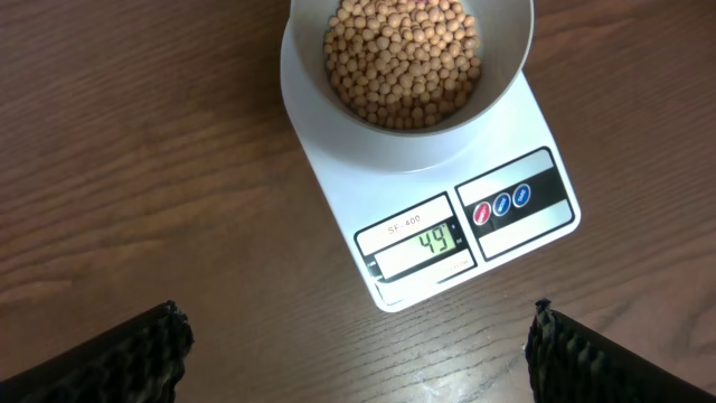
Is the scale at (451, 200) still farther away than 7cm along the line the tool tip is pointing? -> yes
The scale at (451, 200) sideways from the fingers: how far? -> Maybe 6.0cm right.
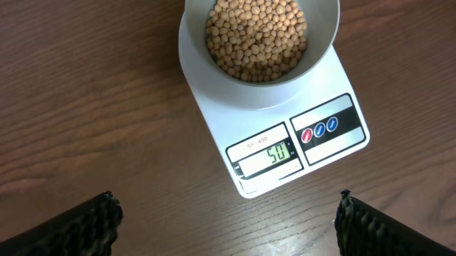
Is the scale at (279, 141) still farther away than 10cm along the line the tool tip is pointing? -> yes
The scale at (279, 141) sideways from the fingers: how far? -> Maybe 5.2cm right.
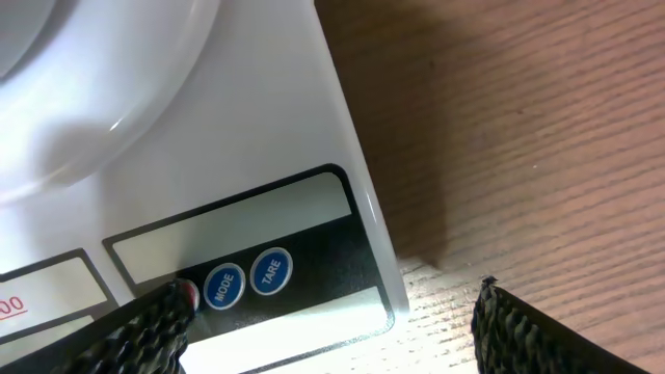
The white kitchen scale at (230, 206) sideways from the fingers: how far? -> Maybe 2.7cm left.
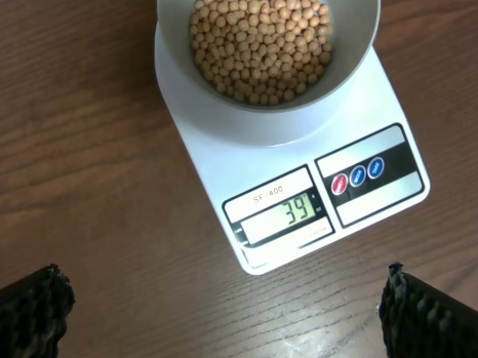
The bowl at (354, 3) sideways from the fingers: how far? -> Maybe 7.7cm right.
